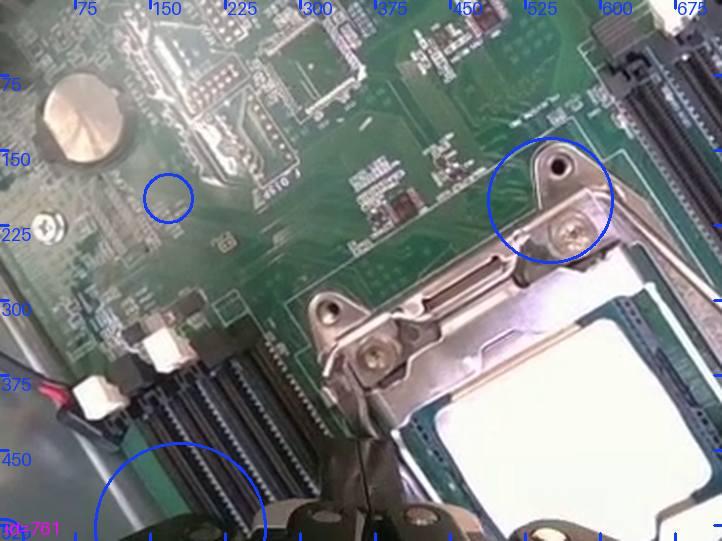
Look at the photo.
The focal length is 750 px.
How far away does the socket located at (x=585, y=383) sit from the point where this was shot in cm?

~15.1 cm

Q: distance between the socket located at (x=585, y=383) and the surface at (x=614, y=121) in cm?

~5.1 cm

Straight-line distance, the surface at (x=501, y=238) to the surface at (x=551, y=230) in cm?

~1.0 cm

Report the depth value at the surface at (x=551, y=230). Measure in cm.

~14.9 cm

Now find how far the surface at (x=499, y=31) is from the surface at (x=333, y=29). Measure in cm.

~3.4 cm

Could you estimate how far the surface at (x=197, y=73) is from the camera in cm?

~16.2 cm

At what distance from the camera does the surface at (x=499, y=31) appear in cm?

~15.1 cm

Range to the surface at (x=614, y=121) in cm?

~15.0 cm

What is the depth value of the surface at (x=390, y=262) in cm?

~16.1 cm

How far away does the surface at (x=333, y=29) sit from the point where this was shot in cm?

~15.6 cm

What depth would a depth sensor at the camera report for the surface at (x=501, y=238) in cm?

~15.3 cm

